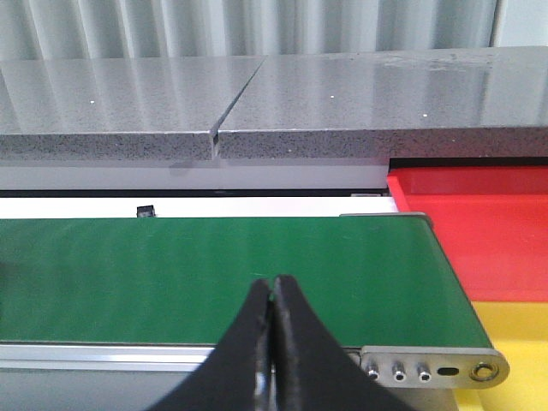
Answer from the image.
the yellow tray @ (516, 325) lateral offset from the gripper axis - 182mm to the right
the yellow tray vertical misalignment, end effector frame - 135mm down
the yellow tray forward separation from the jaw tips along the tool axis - 171mm
